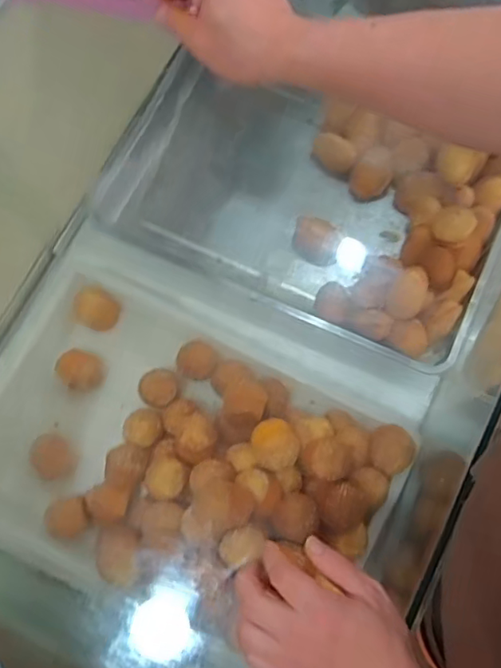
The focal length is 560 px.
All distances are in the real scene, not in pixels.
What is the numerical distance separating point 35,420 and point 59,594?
0.806ft

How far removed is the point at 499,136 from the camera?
0.419 m

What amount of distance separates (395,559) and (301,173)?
1.985ft

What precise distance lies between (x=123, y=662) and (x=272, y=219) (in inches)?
26.36

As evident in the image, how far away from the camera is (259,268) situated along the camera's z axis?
2.938 ft

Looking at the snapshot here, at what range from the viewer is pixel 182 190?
37.18 inches

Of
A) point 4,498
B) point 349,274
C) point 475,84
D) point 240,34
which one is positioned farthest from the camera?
point 349,274

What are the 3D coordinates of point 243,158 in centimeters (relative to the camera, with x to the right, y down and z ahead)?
(-0.7, -27.1, 93.9)

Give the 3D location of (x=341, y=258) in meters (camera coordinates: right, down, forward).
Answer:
(0.143, -0.109, 0.884)

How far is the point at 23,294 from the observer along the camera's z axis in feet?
2.965

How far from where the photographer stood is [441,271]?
31.78 inches

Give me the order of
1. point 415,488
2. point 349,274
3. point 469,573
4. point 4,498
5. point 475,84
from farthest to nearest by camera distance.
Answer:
point 349,274
point 4,498
point 415,488
point 475,84
point 469,573

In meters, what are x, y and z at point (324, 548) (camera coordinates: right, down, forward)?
(0.058, 0.168, 0.419)

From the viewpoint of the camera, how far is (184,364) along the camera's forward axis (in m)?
0.827

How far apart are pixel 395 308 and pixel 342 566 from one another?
0.473 meters

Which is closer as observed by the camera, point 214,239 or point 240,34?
point 240,34

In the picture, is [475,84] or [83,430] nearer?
[475,84]

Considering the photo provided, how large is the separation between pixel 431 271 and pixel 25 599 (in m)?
0.720

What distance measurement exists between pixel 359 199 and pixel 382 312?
0.718ft

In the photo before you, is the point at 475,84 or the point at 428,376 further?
the point at 428,376

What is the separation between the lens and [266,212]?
36.05 inches

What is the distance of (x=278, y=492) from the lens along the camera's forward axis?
2.179ft

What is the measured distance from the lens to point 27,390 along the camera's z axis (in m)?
0.831
